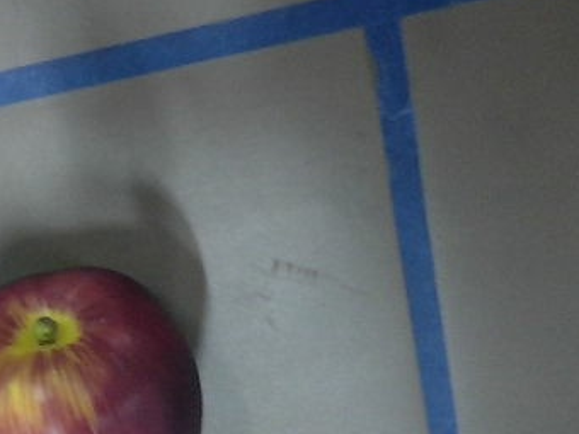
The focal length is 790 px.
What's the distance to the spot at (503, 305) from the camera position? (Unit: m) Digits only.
0.257
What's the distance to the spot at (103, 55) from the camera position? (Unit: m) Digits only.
0.221
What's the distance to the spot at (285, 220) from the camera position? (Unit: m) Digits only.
0.243
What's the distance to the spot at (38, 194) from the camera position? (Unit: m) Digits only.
0.235
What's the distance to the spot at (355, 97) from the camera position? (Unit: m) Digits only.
0.230
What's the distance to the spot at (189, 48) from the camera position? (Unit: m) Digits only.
0.222
